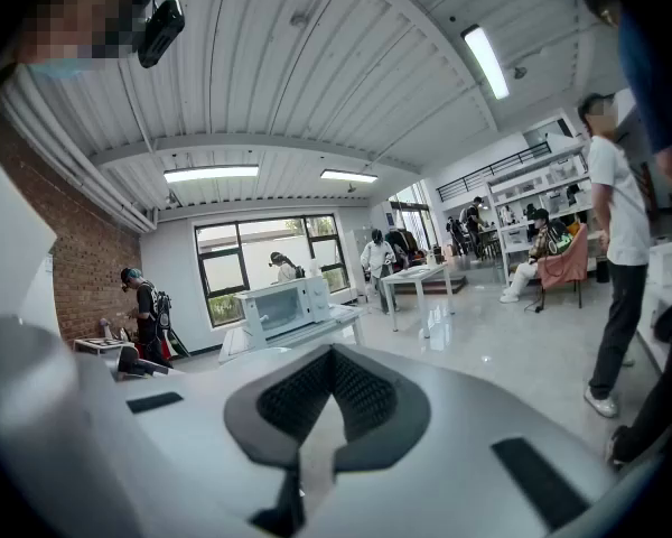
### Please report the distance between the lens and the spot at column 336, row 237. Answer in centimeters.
~422.0 cm.

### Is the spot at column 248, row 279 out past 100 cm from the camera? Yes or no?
Yes.

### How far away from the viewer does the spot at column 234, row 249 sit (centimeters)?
~310.3 cm.

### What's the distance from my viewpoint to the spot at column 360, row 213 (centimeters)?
~438.6 cm.

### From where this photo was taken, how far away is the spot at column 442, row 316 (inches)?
~75.4 in.

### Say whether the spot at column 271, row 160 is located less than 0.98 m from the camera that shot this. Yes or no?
No.

